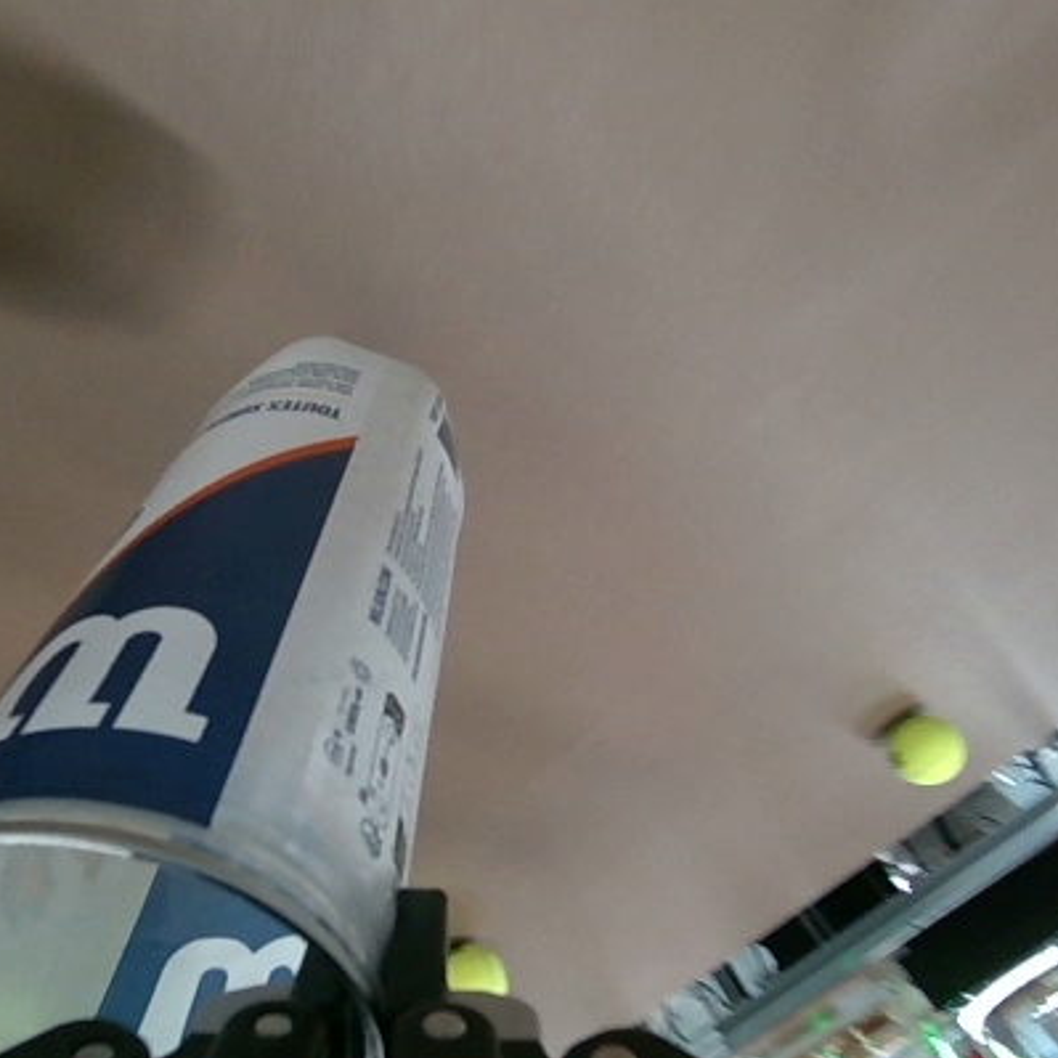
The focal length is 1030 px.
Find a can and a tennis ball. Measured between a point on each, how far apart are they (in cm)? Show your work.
Can: pixel (178, 807), depth ≈ 12.2 cm
Tennis ball: pixel (926, 746), depth ≈ 98.3 cm
Difference in the image plane ≈ 50.5 cm
Depth difference = 98.3 − 12.2 = 86.1 cm
Distance = √(difference in the image plane² + depth difference²) = √(50.5² + 86.1²) = 99.8 cm
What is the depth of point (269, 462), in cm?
19.8
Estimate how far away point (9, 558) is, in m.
0.415
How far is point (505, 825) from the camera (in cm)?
79.5
